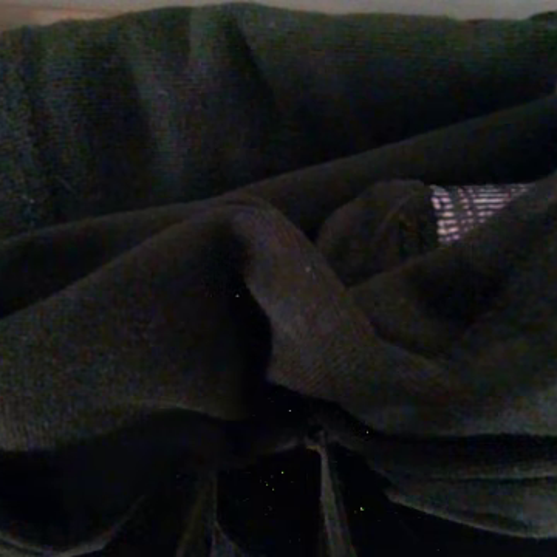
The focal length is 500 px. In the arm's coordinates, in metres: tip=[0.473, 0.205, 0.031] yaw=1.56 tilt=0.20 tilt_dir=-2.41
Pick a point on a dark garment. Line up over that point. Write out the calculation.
Dark garment: pixel (115, 283)
Where the gripper would land: (245, 460)
Offset right in the image: about -0.017 m
Offset up in the image: about 0.038 m
Image right, in the arm's axes = (cos(yaw), sin(yaw)) = (cos(1.56), sin(1.56)) = (0.011, 1.000)
Image up, in the arm's axes = (-sin(yaw), cos(yaw)) = (-1.000, 0.011)
Move = offset right * image right + offset up * image up = -0.017 * (0.011, 1.000) + 0.038 * (-1.000, 0.011) = (-0.038, -0.017) m
Target = tip + move = (0.473, 0.205) + (-0.038, -0.017) = (0.435, 0.188) m
Distance to move = sqrt((-0.038)^2 + (-0.017)^2) = 0.042 m
Already lined up (within 0.02 m)? 0.042 >= 0.02, so no
